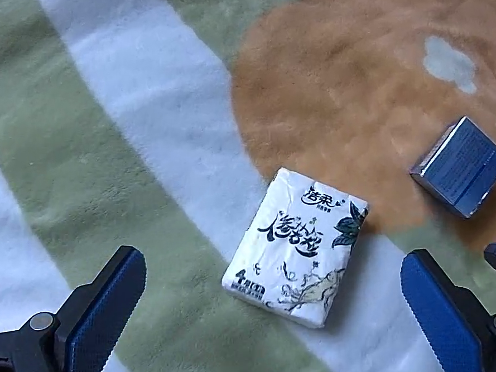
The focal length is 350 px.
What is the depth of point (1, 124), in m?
0.15
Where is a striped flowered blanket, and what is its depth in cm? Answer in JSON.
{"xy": [107, 107], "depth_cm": 16.5}
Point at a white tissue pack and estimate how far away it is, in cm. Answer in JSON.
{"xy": [297, 251], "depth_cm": 14.0}
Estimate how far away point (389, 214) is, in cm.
17.1
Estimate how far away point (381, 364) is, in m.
0.14
